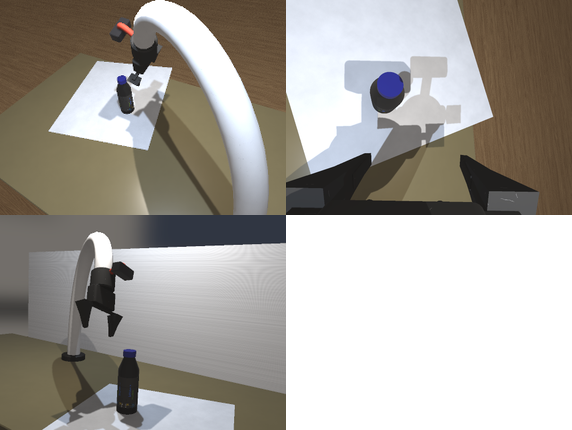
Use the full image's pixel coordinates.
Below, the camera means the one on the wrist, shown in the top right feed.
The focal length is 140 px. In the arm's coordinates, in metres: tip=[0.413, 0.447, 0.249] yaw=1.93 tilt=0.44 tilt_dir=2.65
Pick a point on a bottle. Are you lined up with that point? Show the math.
Bottle: at (388, 90)
Spot straight below the gripper: (394, 139)
Error right in the image ≈ -0.026 m
Error up in the image ≈ 0.071 m
Image right, in the arm's axes = (cos(yaw), sin(yaw)) = (cos(1.93), sin(1.93)) = (-0.352, 0.936)
Image up, in the arm's axes = (-sin(yaw), cos(yaw)) = (-0.936, -0.352)
Move = error right · image right + error up · image up = -0.026 · (-0.352, 0.936) + 0.071 · (-0.936, -0.352) = (-0.057, -0.049) m
New position = tip + move = (0.413, 0.447) + (-0.057, -0.049) = (0.356, 0.398) m
Length of the move = √((-0.057)² + (-0.049)²) = 0.075 m
Lined up (within 0.02 m)? 0.075 ≥ 0.02, so no
